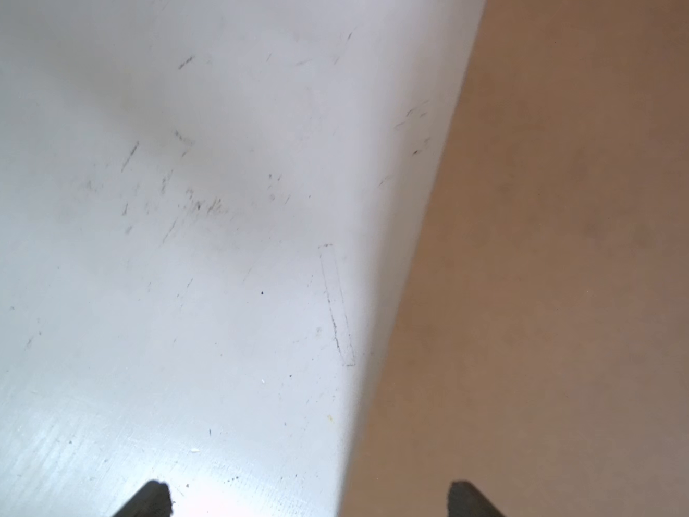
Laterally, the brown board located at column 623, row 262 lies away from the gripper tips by 15.3 cm to the right.
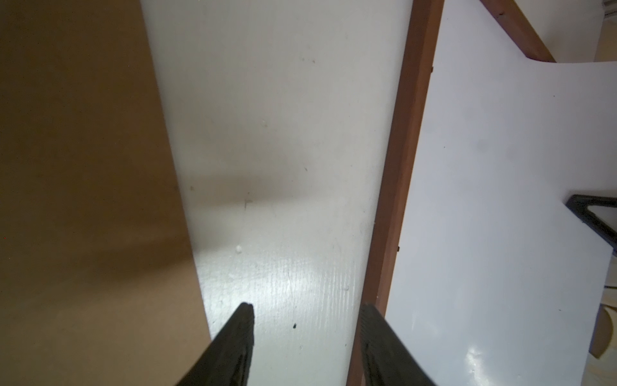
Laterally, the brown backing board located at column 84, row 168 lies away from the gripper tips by 8.8 cm to the left.
